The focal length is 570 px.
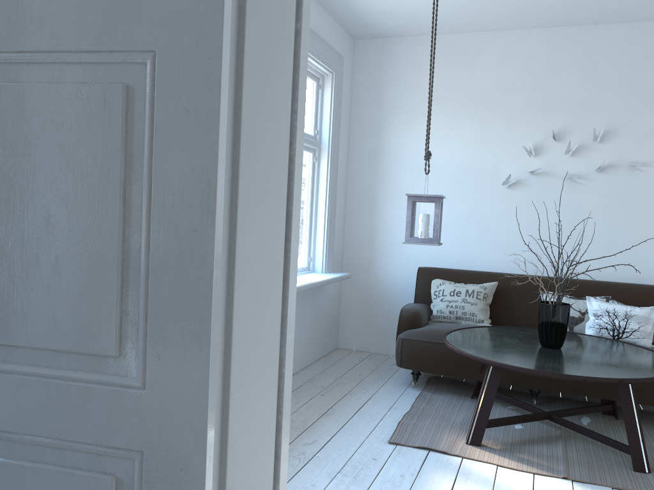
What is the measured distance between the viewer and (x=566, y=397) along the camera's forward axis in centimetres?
411

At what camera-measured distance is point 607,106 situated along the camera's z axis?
4.39 m

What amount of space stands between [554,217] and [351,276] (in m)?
1.80

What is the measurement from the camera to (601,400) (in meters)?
3.72

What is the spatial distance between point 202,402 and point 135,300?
0.22 metres

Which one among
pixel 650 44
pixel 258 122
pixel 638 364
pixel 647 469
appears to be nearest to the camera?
pixel 258 122

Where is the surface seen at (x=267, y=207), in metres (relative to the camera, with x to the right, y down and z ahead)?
(-0.12, -0.10, 1.17)

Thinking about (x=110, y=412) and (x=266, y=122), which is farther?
(x=266, y=122)

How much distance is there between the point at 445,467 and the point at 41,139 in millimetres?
2449

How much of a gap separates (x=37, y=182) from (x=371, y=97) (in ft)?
14.1

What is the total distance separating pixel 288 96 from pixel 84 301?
23.2 inches

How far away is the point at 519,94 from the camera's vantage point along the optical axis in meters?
4.61

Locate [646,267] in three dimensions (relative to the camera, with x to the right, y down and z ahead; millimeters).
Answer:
(2454, 89, 4347)

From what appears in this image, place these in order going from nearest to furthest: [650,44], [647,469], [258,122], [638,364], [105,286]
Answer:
[105,286] < [258,122] < [647,469] < [638,364] < [650,44]

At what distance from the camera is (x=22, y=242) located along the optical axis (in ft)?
3.47

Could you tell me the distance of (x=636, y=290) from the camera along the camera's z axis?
4.17 m

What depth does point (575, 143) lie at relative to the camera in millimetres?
4481

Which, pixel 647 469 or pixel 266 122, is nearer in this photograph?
pixel 266 122

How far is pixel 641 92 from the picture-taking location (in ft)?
14.1

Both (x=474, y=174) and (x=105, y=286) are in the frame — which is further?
(x=474, y=174)

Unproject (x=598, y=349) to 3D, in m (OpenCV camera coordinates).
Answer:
(1.64, 0.57, 3.43)

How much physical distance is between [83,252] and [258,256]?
33 centimetres

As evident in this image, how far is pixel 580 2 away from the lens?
13.1ft
